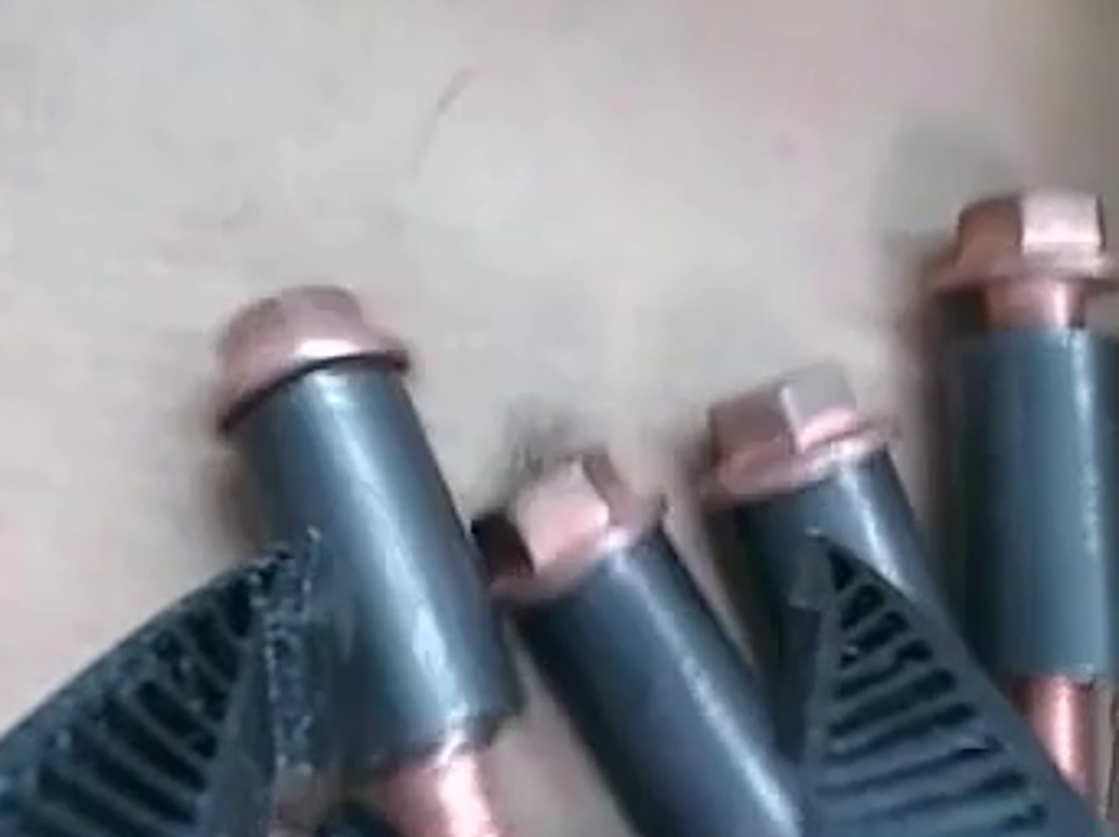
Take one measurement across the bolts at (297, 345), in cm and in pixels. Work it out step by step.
Actual size ≈ 1.6 cm
Endpoints: (221, 372), (369, 320)
Apparent size = √((369 - 221)² + (372 - 320)²) = 157 px
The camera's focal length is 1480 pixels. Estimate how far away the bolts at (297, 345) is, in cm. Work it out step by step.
Depth = focal length · actual size / apparent size = 1480 · 1.6 / 157 = 15.1 cm
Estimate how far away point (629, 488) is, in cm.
16.2
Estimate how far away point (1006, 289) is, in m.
0.17
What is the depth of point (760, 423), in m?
0.17
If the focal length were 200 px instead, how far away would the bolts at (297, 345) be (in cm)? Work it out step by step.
Depth = focal length · actual size / apparent size = 200 · 1.6 / 157 = 2.0 cm
